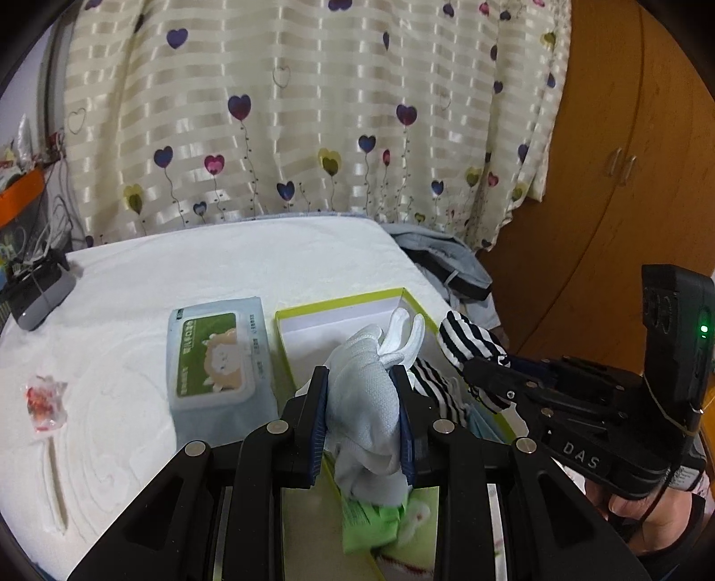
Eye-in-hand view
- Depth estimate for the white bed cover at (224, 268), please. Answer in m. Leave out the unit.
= 0.35
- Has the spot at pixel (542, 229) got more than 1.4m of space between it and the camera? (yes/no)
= no
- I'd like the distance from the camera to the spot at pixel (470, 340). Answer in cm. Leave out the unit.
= 17
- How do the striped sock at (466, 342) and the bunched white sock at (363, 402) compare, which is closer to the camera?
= bunched white sock
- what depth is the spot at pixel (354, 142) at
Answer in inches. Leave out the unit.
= 23
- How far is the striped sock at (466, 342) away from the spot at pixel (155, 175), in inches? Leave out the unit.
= 25
